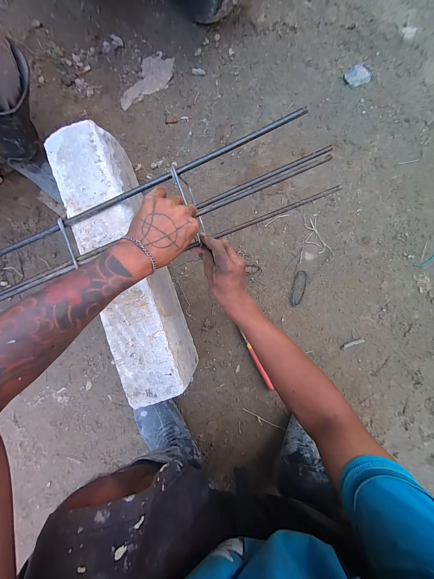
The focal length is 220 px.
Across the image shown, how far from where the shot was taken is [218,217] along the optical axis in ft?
1.85

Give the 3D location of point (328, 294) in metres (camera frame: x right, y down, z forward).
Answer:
(0.273, 0.012, 0.536)

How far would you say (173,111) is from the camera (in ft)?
2.00

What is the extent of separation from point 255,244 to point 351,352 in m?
0.35

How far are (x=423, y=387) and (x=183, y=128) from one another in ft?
2.90

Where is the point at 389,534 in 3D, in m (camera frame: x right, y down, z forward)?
(0.145, 0.206, 0.185)

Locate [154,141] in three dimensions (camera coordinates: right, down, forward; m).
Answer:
(-0.174, -0.414, 0.614)

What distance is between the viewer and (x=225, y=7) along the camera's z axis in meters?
0.49

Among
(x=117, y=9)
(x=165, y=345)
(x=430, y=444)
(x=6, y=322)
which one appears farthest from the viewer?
(x=117, y=9)

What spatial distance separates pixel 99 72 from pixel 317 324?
94.7cm

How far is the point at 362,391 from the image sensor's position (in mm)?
521

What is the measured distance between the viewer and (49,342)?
0.20 meters

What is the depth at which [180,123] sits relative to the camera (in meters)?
0.60

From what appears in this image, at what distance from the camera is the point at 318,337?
53.7cm

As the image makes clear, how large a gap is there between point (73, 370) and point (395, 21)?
3.962 feet

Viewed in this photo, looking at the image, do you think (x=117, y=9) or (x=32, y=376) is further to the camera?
(x=117, y=9)

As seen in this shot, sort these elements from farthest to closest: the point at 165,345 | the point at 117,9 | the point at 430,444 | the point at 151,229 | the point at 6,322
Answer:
the point at 117,9
the point at 430,444
the point at 165,345
the point at 151,229
the point at 6,322

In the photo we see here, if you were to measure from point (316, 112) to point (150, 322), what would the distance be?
63.6 cm

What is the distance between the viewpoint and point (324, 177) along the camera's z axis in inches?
20.48

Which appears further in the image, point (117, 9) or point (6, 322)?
point (117, 9)

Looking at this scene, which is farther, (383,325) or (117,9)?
(117,9)

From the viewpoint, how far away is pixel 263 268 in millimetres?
556

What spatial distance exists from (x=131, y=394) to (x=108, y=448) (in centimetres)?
32.9
